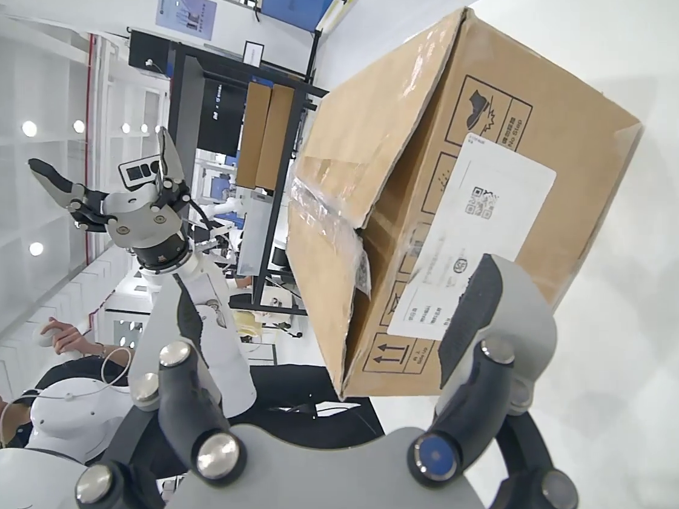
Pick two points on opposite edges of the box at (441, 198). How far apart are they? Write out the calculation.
Physical size ≈ 23.6 cm
Opposite edges: (330, 374), (534, 53)
Size in the image = √((534 − 330)² + (374 − 53)²) = 380 px
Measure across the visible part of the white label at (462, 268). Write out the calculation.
Physical size ≈ 13.1 cm
Opposite edges: (432, 339), (513, 151)
Size in the image = √((513 − 432)² + (339 − 151)²) = 205 px
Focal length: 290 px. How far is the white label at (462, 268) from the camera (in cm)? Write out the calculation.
Depth = focal length × physical size / size in the image = 290 × 13.1 / 205 = 18.5 cm
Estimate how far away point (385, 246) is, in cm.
18.0
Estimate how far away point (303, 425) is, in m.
0.915
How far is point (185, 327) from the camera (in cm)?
8.9
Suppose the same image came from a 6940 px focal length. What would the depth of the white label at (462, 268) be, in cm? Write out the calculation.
Depth = focal length × physical size / size in the image = 6940 × 13.1 / 205 = 443.5 cm
